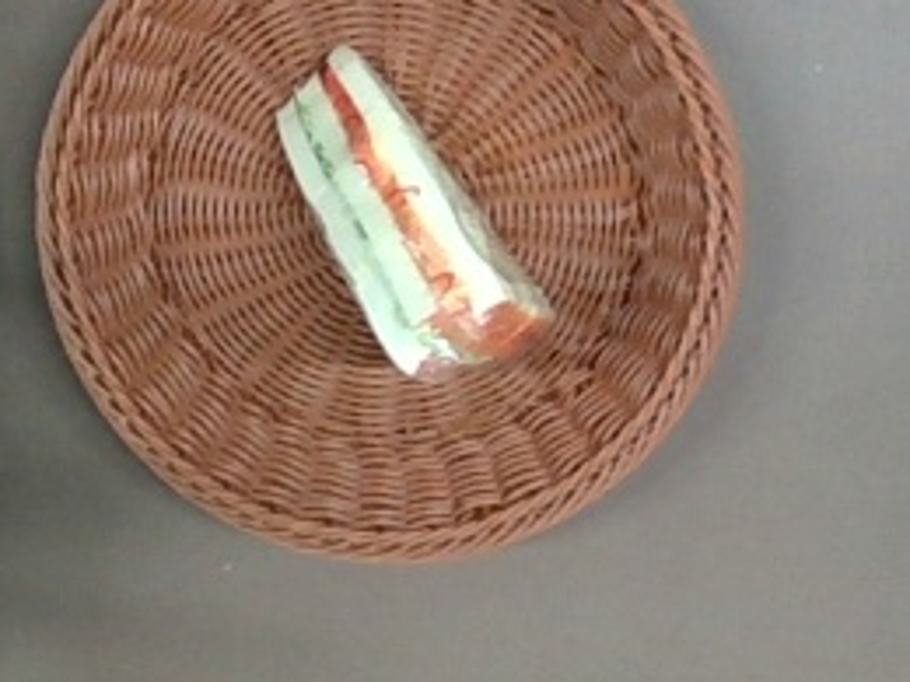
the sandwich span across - 0.057 m.
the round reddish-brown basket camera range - 0.596 m.
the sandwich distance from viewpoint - 0.539 m.
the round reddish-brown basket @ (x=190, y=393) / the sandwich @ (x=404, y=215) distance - 0.135 m.
